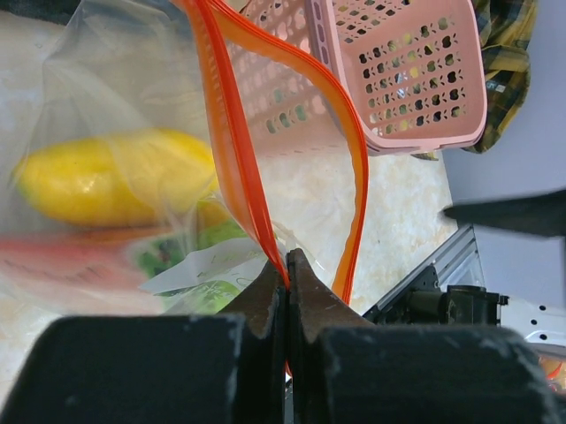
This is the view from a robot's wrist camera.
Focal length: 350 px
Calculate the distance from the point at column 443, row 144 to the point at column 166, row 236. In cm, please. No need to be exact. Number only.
28
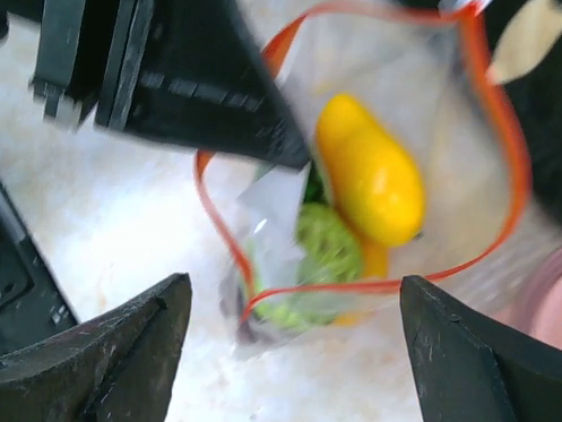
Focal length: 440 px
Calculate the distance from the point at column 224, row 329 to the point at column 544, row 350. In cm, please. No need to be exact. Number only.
34
